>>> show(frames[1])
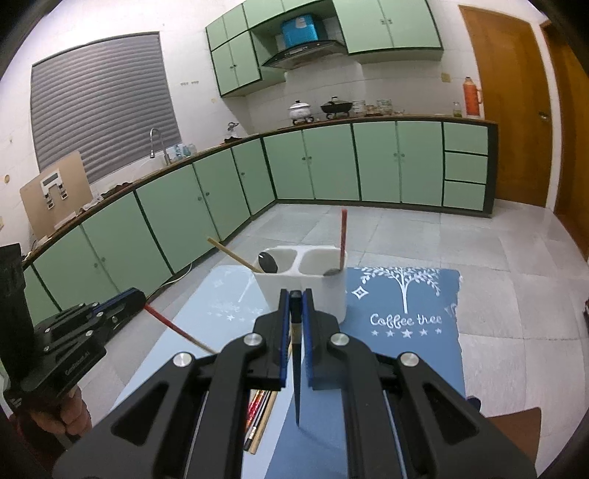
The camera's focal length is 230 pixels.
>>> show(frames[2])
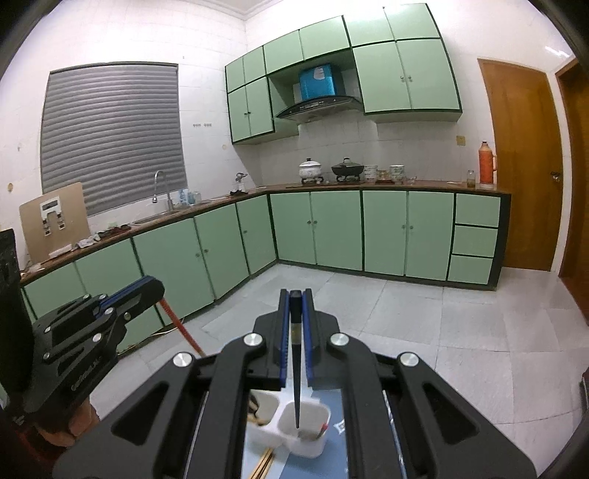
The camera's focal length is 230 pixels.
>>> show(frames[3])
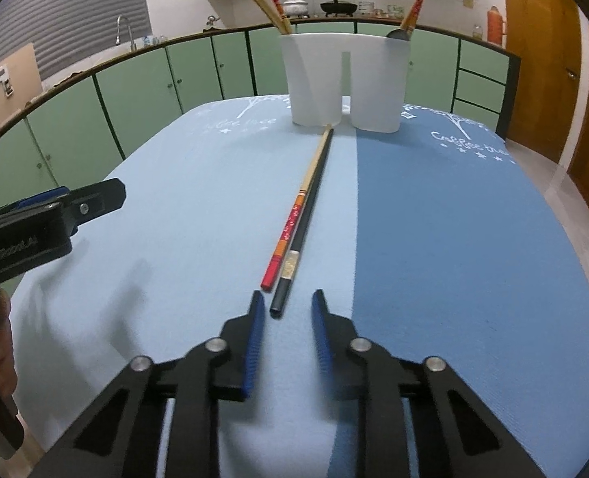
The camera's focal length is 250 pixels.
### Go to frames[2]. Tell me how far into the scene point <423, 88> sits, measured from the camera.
117.2 cm

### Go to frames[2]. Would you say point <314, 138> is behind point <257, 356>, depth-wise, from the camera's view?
yep

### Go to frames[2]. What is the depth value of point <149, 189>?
166.5 cm

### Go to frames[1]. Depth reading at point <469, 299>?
84.9 cm

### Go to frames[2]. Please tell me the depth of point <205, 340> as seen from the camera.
131.3 cm

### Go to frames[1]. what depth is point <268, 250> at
40.5 cm

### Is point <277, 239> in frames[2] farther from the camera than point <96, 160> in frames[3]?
yep

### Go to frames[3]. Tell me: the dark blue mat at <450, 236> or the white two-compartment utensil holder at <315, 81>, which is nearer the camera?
the dark blue mat

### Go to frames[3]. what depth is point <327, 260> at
14.8 cm

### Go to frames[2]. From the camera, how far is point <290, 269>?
222.0 cm

